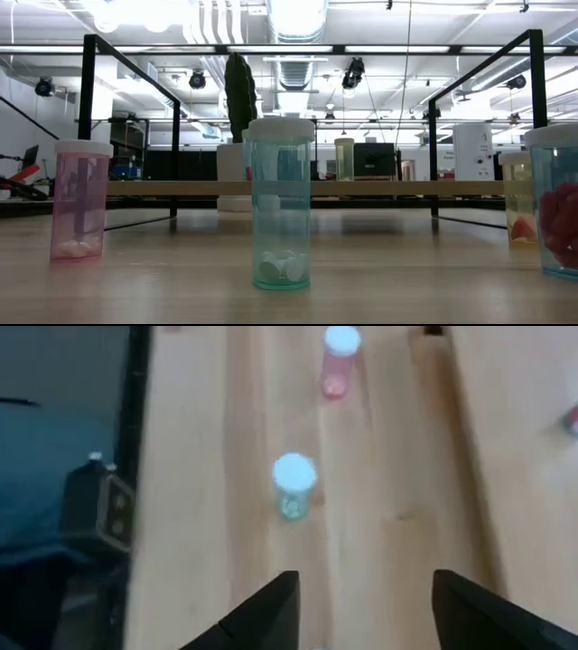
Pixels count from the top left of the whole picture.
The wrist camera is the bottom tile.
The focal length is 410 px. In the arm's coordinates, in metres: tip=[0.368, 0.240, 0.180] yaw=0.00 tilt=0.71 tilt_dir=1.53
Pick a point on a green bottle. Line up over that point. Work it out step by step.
Green bottle: at (292, 482)
Going straight down, the gripper lands at: (344, 641)
Offset right in the image ≈ -0.035 m
Offset up in the image ≈ 0.092 m
Image right, in the arm's axes = (cos(yaw), sin(yaw)) = (cos(0.00), sin(0.00)) = (1.000, 0.000)
Image up, in the arm's axes = (-sin(yaw), cos(yaw)) = (0.000, 1.000)
Move = offset right · image right + offset up · image up = -0.035 · (1.000, 0.000) + 0.092 · (0.000, 1.000) = (-0.035, 0.092) m
New position = tip + move = (0.368, 0.240) + (-0.035, 0.092) = (0.333, 0.332) m
Distance to move = √((-0.035)² + 0.092²) = 0.098 m
Already lined up (within 0.02 m)? 0.098 ≥ 0.02, so no
